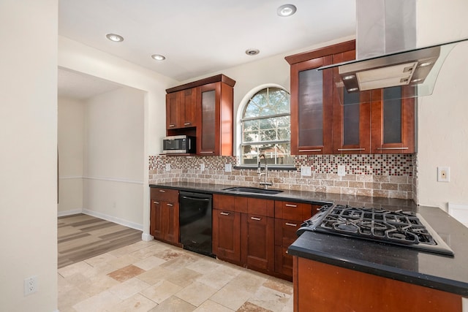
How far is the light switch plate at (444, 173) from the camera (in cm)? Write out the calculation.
Edges: (443, 166), (443, 182)
Real size ~ 12.7 cm
Apparent size = 182 - 166 = 16 px
Focal length ~ 230 px
Depth = focal length * real size / apparent size = 230 * 12.7 / 16 = 182.6 cm
